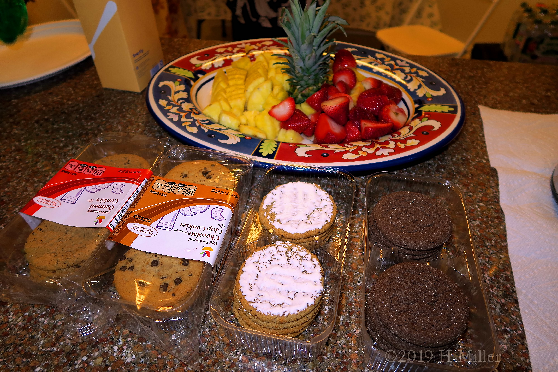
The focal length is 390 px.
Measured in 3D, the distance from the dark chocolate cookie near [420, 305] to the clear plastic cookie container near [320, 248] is 94 mm.
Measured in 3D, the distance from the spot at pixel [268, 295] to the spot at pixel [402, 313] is 97 mm.
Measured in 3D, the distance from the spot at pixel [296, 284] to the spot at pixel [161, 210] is 132 mm.
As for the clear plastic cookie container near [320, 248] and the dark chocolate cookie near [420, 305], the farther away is the clear plastic cookie container.
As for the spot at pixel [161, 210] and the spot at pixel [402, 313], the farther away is the spot at pixel [161, 210].
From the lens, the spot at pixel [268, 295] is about 286 mm away.
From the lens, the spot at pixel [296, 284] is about 294 mm away.
